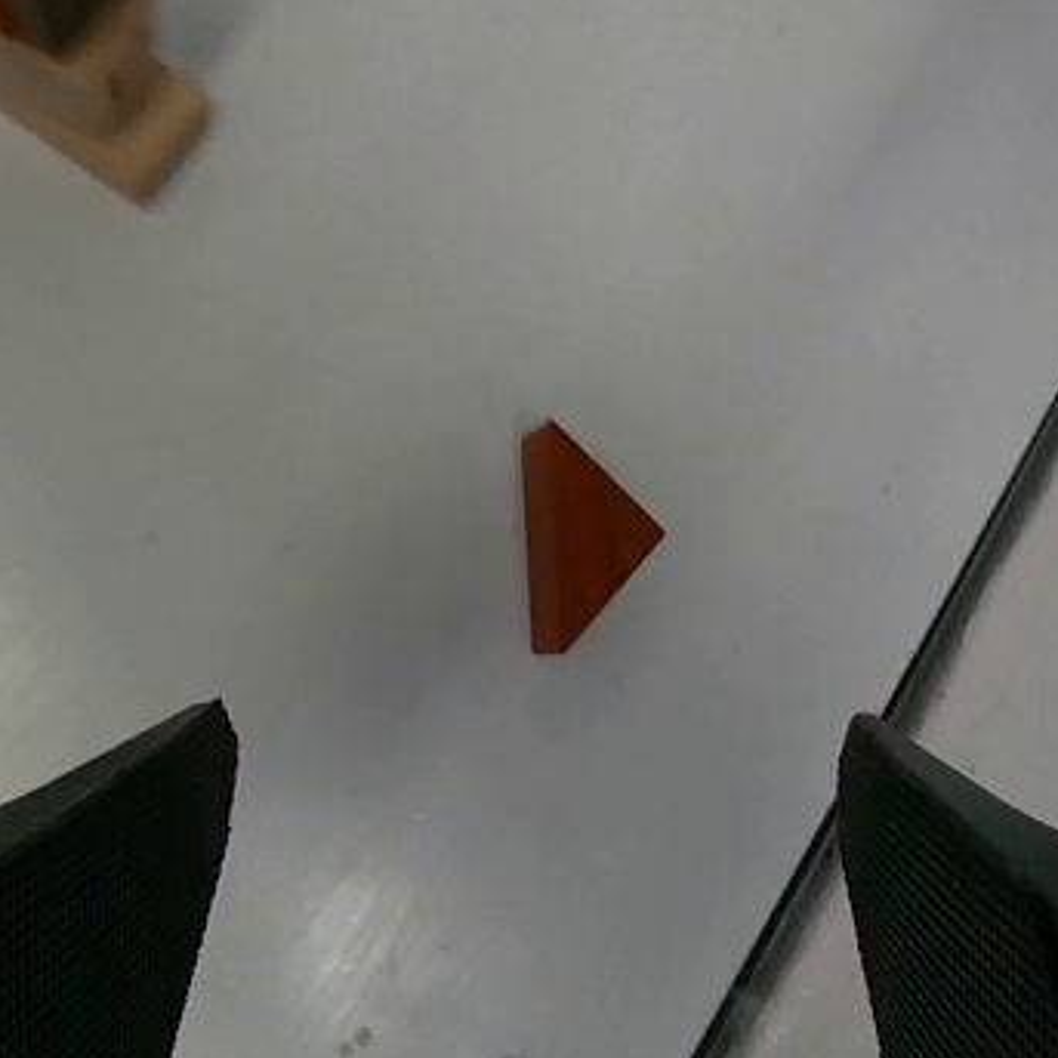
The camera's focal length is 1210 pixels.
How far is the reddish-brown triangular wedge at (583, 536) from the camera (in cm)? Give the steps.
Physical size ~ 3.5 cm
Edge pixels: (529, 539), (661, 533)
Apparent size = sqrt((661 - 529)**2 + (539 - 533)**2) = 132 px
Distance from the camera = focal length * physical size / apparent size = 1210 * 3.5 / 132 = 32.1 cm
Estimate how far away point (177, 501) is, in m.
0.30
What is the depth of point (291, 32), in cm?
31.5
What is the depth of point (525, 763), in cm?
32.4
